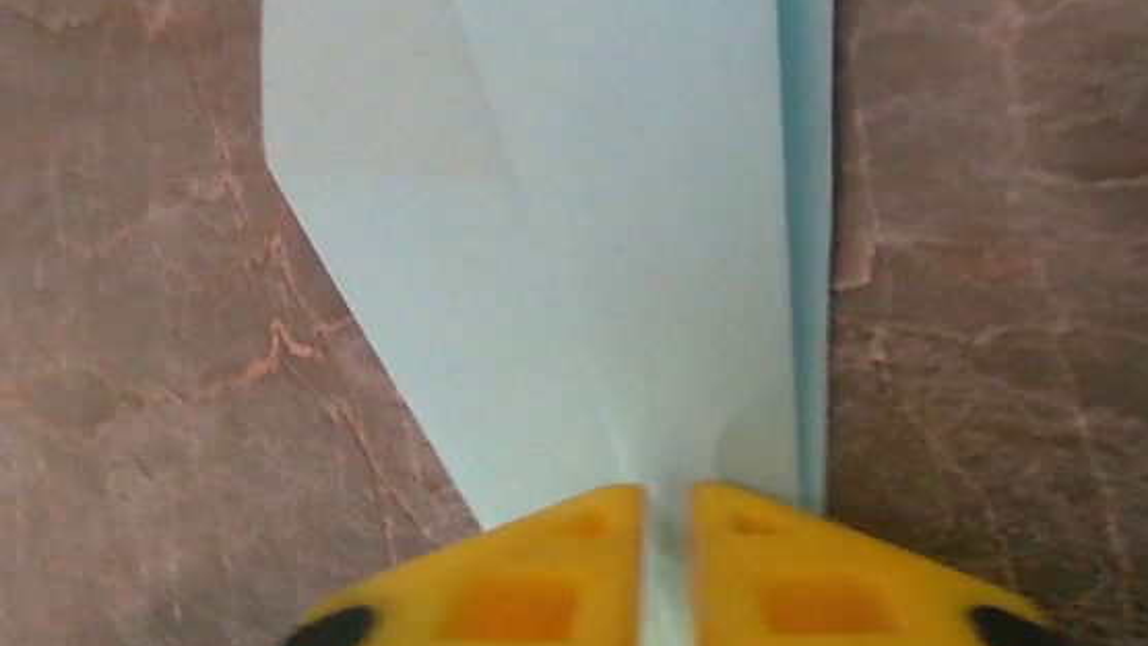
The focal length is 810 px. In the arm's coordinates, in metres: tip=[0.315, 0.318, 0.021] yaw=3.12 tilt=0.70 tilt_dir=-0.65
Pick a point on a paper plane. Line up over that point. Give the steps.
Paper plane: pixel (597, 102)
Spot straight below the gripper: (685, 513)
Gap right in the image ≈ -0.010 m
Gap up in the image ≈ 0.049 m
Image right, in the arm's axes = (cos(yaw), sin(yaw)) = (cos(3.12), sin(3.12)) = (-1.000, 0.022)
Image up, in the arm's axes = (-sin(yaw), cos(yaw)) = (-0.022, -1.000)
Move = gap right × image right + gap up × image up = -0.010 × (-1.000, 0.022) + 0.049 × (-0.022, -1.000) = (0.009, -0.049) m
New position = tip + move = (0.315, 0.318) + (0.009, -0.049) = (0.324, 0.269) m
Distance to move = √(0.009² + (-0.049)²) = 0.050 m
Lined up already (within 0.02 m)? 0.050 ≥ 0.02, so no
